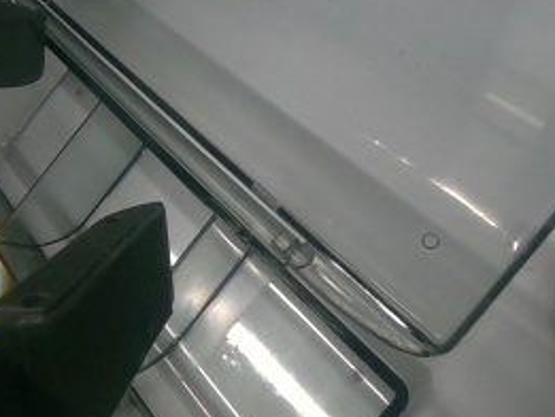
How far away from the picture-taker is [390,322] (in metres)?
0.117

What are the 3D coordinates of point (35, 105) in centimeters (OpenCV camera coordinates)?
(-9.8, -4.2, 19.6)

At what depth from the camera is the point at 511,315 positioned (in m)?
0.106

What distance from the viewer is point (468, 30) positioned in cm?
12.6

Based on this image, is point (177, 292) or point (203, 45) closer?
point (177, 292)

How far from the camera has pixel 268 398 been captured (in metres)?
0.126

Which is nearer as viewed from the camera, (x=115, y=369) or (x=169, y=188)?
(x=115, y=369)

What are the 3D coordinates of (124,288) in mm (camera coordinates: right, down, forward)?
(-24, 12, 75)

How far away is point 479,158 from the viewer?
117 millimetres

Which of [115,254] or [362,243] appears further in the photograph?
[362,243]

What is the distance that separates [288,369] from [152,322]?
54 millimetres

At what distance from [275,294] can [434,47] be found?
3.35 inches

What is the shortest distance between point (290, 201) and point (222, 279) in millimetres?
31

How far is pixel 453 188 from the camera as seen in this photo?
0.118 m

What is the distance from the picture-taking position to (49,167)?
18.3cm

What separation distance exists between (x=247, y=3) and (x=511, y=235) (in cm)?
11.8

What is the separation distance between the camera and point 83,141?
179 mm

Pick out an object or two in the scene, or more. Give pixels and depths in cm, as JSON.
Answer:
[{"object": "lid", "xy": [422, 67], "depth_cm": 13.0}]
